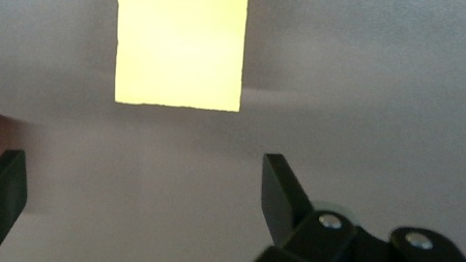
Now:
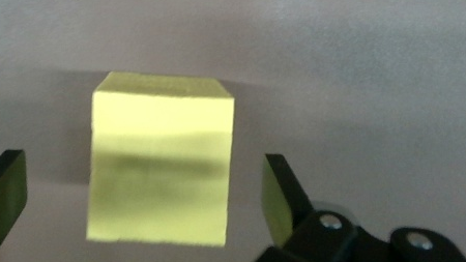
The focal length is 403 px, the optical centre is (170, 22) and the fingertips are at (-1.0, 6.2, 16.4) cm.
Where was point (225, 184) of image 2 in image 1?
[240, 58]
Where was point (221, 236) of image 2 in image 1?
[235, 103]
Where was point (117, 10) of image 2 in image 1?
out of view
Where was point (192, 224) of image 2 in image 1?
[209, 93]
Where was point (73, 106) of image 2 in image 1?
[102, 1]
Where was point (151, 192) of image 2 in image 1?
[172, 64]
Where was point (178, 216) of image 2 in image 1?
[196, 86]
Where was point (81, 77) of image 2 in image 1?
out of view
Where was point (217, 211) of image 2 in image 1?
[233, 82]
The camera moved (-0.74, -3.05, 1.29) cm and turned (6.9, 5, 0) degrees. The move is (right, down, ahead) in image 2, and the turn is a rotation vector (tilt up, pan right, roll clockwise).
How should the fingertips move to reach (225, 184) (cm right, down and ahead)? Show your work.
In image 1: (240, 58)
Lens distortion: small
Corrected for the turn = (240, 58) rotated by (-6.9, -5, 0) degrees = (205, 107)
Shift in y = 107 − 184 = -77 px
Pixels from centre = 107 − 22 = 85 px
Depth = (focal length × move down − pixels from centre × move ahead) ÷ shift = (403 × (-3.05) − 85 × 1.29) ÷ (-77) = (-1229.15 − 109.65) ÷ (-77) = -1338.8 ÷ (-77) = 17.4 cm
Right of the camera = (x − centre x) × depth ÷ focal length = (225 − 170) × 17.4 ÷ 403 = 2.4 cm
Down from the camera = (y − centre y) × depth ÷ focal length = (184 − 22) × 17.4 ÷ 403 = 7.0 cm
Offset = (right, down, depth) − fingertips = (2.4, 7.0, 17.4) − (-1.0, 6.2, 16.4) = (3.4, 0.8, 1.0) cm
Between the fingers? maybe
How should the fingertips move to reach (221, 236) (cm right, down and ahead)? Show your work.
In image 1: (235, 103)
Lens distortion: small
Corrected for the turn = (235, 103) rotated by (-6.9, -5, 0) degrees = (201, 154)
Shift in y = 154 − 236 = -82 px
Pixels from centre = 154 − 22 = 132 px
Depth = (focal length × move down − pixels from centre × move ahead) ÷ shift = (403 × (-3.05) − 132 × 1.29) ÷ (-82) = (-1229.15 − 170.28) ÷ (-82) = -1399.43 ÷ (-82) = 17.1 cm
Right of the camera = (x − centre x) × depth ÷ focal length = (221 − 170) × 17.1 ÷ 403 = 2.2 cm
Down from the camera = (y − centre y) × depth ÷ focal length = (236 − 22) × 17.1 ÷ 403 = 9.1 cm
Offset = (right, down, depth) − fingertips = (2.2, 9.1, 17.1) − (-1.0, 6.2, 16.4) = (3.2, 2.9, 0.7) cm
Between the fingers? no
